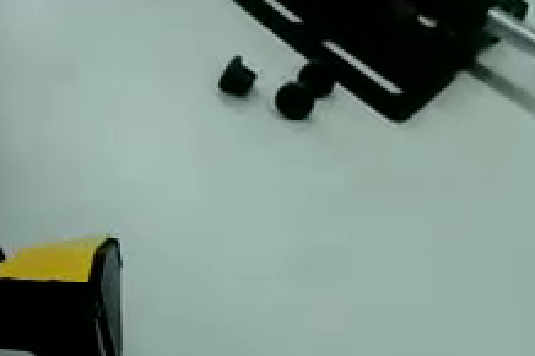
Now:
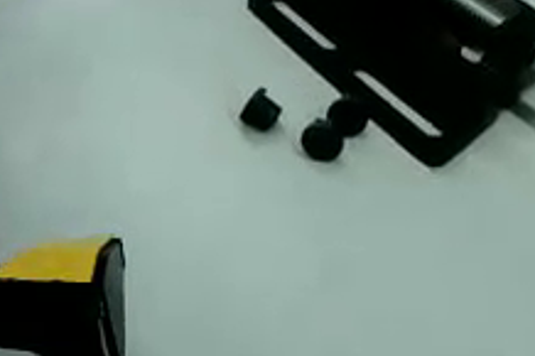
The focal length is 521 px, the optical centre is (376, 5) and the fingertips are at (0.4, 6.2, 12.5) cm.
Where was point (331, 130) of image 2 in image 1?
[302, 90]
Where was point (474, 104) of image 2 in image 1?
[434, 66]
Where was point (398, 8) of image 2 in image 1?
out of view
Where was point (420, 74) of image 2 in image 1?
[382, 41]
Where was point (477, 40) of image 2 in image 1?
[433, 8]
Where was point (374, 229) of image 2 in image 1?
[345, 179]
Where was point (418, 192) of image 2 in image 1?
[384, 145]
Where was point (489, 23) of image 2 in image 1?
out of view
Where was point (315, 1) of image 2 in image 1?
out of view
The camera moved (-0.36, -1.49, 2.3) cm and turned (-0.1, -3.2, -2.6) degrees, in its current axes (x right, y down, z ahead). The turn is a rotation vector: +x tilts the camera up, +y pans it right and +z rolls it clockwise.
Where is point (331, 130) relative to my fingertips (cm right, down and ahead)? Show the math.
Match in image 1: (302, 90)
Lens distortion: small
Corrected for the turn = (302, 90) rotated by (0.1, 3.2, 2.6) degrees = (328, 86)
Shift in y = 86 − 130 = -44 px
Pixels from centre = 86 − 5 = 81 px
Depth = (focal length × move down − pixels from centre × move ahead) ÷ shift = (521 × (-1.49) − 81 × 2.3) ÷ (-44) = (-776.29 − 186.3) ÷ (-44) = -962.59 ÷ (-44) = 21.9 cm
Right of the camera = (x − centre x) × depth ÷ focal length = (331 − 376) × 21.9 ÷ 521 = -1.9 cm
Down from the camera = (y − centre y) × depth ÷ focal length = (130 − 5) × 21.9 ÷ 521 = 5.3 cm
From the fingertips = (right, down, depth) − fingertips = (-1.9, 5.3, 21.9) − (0.4, 6.2, 12.5) = (-2.3, -0.9, 9.4) cm
Would closing now pinch that exact spot? no
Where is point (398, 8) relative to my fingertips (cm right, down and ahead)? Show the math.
Match in image 1: out of view, so can't triangulate
Depth by eye ≈ 27.5 cm
Right of the camera = (x − centre x) × depth ÷ focal length = (398 − 376) × 27.5 ÷ 521 = 1.2 cm
Down from the camera = (y − centre y) × depth ÷ focal length = (8 − 5) × 27.5 ÷ 521 = 0.2 cm
From the fingertips = (right, down, depth) − fingertips = (1.2, 0.2, 27.5) − (0.4, 6.2, 12.5) = (0.8, -6.0, 15.0) cm
Would closing now pinch that exact spot? no
